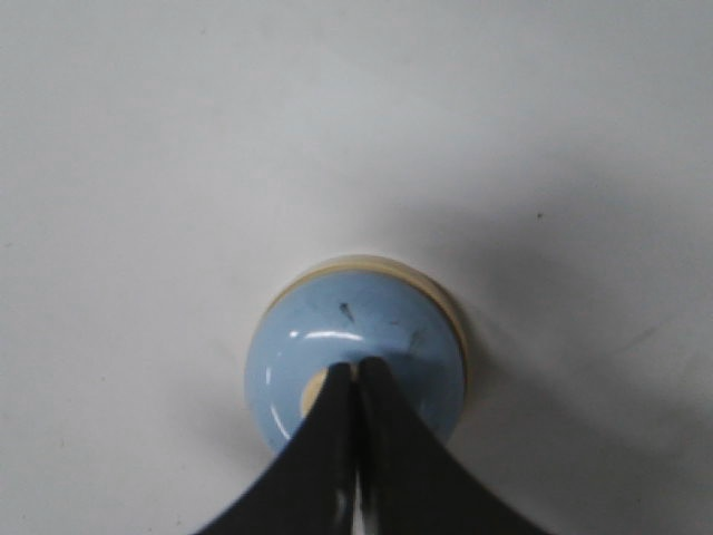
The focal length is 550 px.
Operator: Are the camera and point 125,324 separated by more than 30 cm?
Robot: No
Operator: Depth estimate for point 349,210, please. Answer in centimetres. Answer in a sentence.
Robot: Looking through the camera, point 349,210 is about 16.3 cm away.
Operator: What's the z-distance of point 275,385 from the camera? Answer in centimetres. Answer in a sentence.
Robot: The z-distance from the camera to point 275,385 is 13.3 cm.
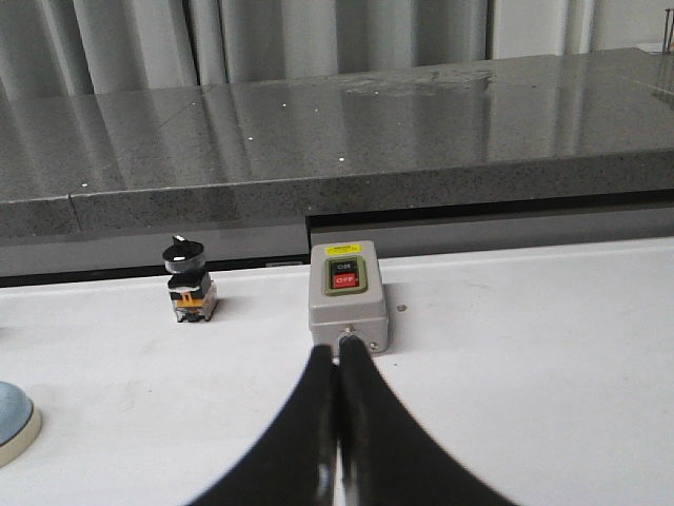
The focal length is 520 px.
Operator: Are the camera and point 378,309 separated by more than 19 cm?
Robot: Yes
Operator: Depth estimate for point 324,176, please. Answer in centimetres. Answer in a sentence.
Robot: Looking through the camera, point 324,176 is about 49.2 cm away.
Operator: What's the z-distance of point 106,158 from the camera? Answer in centimetres. Answer in a sentence.
Robot: The z-distance from the camera to point 106,158 is 61.0 cm.
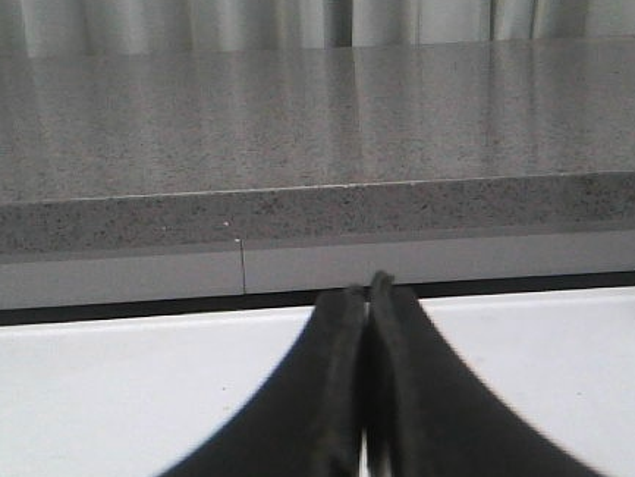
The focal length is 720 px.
Operator: Are the camera and point 217,204 separated by more than 100 cm?
Robot: No
Operator: Depth estimate for point 624,187, please. Answer in centimetres. Answer in a sentence.
Robot: Looking through the camera, point 624,187 is about 50.9 cm away.
Operator: What's the z-distance of point 571,364 from the camera? Answer in centimetres. Answer in a sentence.
Robot: The z-distance from the camera to point 571,364 is 46.2 cm.
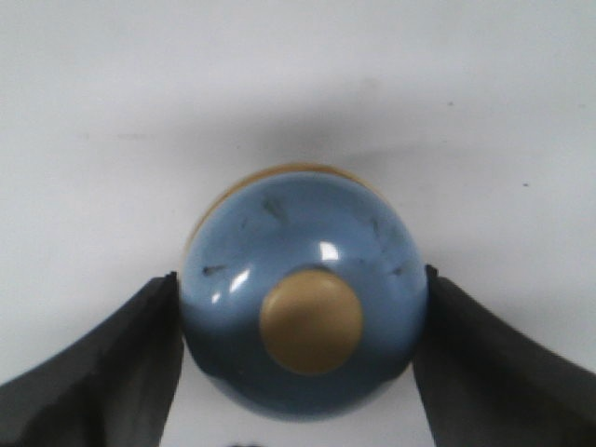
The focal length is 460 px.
Operator: Are the camera and point 383,62 separated by more than 30 cm?
Robot: No
Operator: Depth estimate for point 270,318, please. Answer in centimetres. Answer in a sentence.
Robot: Looking through the camera, point 270,318 is about 8.8 cm away.
Operator: What's the z-distance of point 195,296 from the camera? Answer in centimetres. Answer in a sentence.
Robot: The z-distance from the camera to point 195,296 is 9.4 cm.
